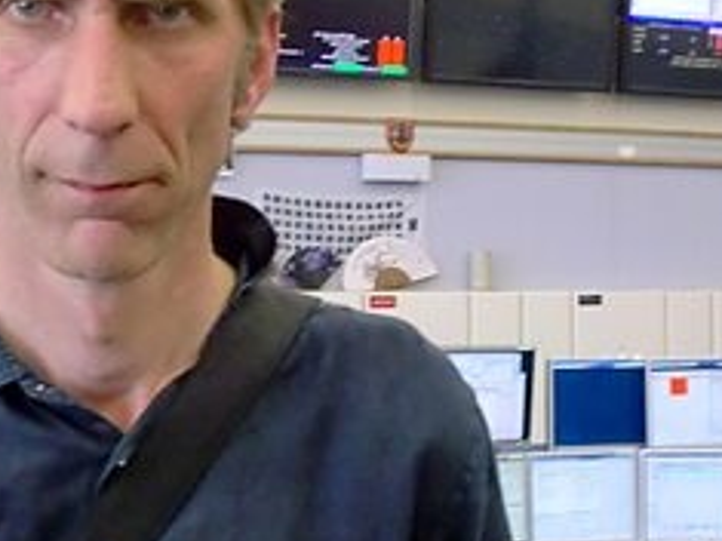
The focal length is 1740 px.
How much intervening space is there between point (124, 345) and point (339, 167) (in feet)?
18.2

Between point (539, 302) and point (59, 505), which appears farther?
point (539, 302)

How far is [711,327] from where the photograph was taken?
706 cm

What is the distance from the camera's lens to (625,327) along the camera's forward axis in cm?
685

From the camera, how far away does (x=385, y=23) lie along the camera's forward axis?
6.54 meters

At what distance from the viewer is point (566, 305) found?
22.1ft

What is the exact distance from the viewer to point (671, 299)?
22.9 feet

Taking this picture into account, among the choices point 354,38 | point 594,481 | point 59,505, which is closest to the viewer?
point 59,505

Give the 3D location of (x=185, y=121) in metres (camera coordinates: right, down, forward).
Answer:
(-0.11, -0.09, 1.06)

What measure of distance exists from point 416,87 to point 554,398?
1.76 m

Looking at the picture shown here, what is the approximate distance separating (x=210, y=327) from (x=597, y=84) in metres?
5.87

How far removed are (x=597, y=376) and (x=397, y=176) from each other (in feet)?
4.88

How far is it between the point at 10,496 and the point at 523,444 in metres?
4.48

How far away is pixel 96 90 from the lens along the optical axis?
3.35ft

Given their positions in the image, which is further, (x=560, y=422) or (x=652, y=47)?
(x=652, y=47)

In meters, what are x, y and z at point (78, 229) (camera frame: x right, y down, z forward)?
(-0.17, -0.03, 1.05)

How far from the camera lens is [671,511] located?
217 inches

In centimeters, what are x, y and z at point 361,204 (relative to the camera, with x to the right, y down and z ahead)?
(0, -25, 666)

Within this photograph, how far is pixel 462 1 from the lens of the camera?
6639 millimetres

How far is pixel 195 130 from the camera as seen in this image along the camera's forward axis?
3.51 feet

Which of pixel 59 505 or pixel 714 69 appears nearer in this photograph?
pixel 59 505

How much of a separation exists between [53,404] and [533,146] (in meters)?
5.95

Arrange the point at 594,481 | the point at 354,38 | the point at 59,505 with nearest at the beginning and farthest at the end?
the point at 59,505, the point at 594,481, the point at 354,38
